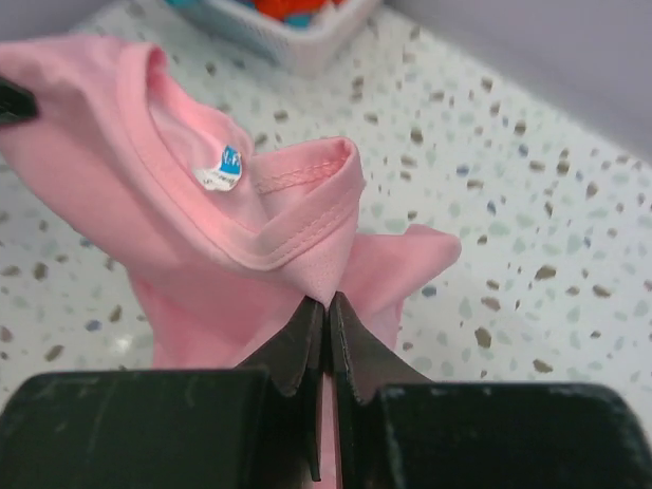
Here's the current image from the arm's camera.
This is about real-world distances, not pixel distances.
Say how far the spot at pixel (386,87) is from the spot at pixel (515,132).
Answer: 0.172 meters
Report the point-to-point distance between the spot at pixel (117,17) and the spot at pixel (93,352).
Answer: 0.489 meters
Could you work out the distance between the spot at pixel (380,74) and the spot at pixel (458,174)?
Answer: 0.177 meters
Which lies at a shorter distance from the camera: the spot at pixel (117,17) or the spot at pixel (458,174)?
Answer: the spot at pixel (458,174)
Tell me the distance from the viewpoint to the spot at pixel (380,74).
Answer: 0.554 meters
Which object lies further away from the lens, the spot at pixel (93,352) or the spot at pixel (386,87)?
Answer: the spot at pixel (386,87)
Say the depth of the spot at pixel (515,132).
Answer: 0.510 meters
